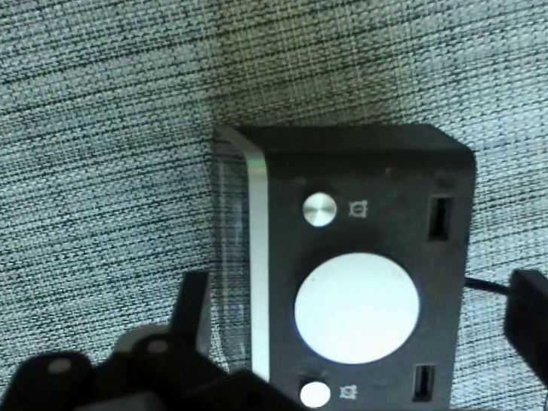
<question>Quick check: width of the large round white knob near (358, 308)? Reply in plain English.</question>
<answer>The large round white knob near (358, 308) measures 4.0 cm across.</answer>
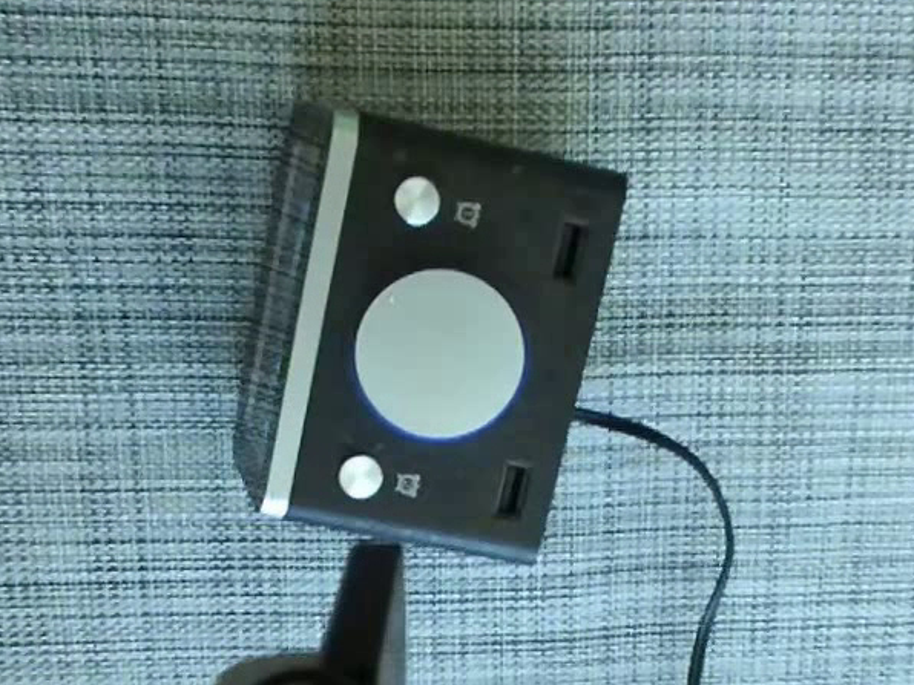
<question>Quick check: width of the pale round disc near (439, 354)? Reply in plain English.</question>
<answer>The pale round disc near (439, 354) measures 4.0 cm across.</answer>
